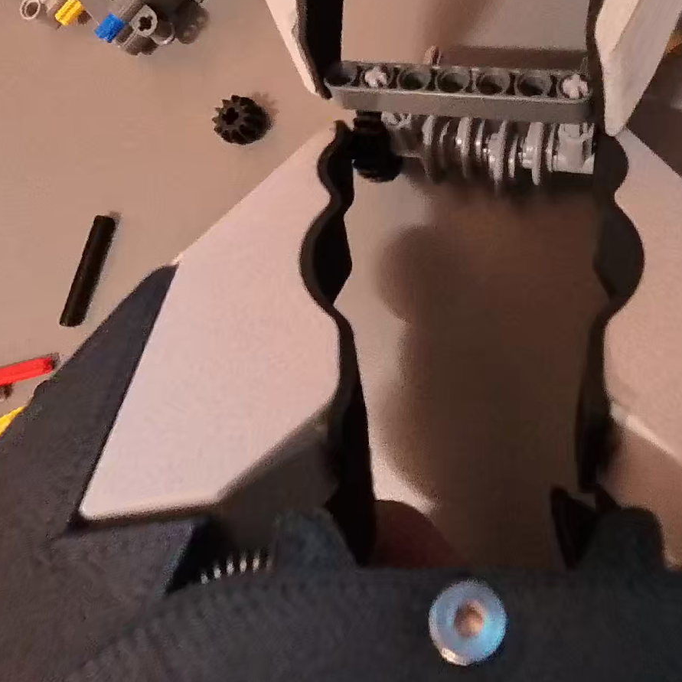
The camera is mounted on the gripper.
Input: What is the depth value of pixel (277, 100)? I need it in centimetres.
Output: Estimated at 16.9 cm.
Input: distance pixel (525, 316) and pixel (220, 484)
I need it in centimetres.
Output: The distance is about 9.5 cm.
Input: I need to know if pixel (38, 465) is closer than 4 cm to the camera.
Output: No
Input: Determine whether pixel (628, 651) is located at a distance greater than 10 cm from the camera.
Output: No
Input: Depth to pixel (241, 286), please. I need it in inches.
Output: About 3.6 in.
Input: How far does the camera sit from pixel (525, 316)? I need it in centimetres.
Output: The depth is 14.6 cm.
